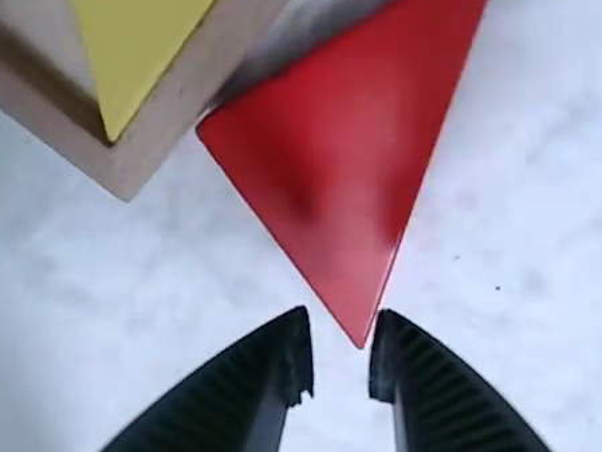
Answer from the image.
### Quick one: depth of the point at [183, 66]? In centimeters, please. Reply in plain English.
From the lens, the point at [183, 66] is about 13.1 cm away.

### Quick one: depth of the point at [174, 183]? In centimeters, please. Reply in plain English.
From the lens, the point at [174, 183] is about 14.9 cm away.

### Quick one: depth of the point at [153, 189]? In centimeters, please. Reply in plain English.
From the lens, the point at [153, 189] is about 15.1 cm away.

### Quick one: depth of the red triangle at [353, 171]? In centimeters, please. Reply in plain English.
From the lens, the red triangle at [353, 171] is about 13.2 cm away.

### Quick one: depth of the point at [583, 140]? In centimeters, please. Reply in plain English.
From the lens, the point at [583, 140] is about 13.2 cm away.

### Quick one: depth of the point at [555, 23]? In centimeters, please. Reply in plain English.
From the lens, the point at [555, 23] is about 12.1 cm away.

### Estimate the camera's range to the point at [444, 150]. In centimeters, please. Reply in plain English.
Along the camera's viewing axis, the point at [444, 150] is 13.6 cm out.

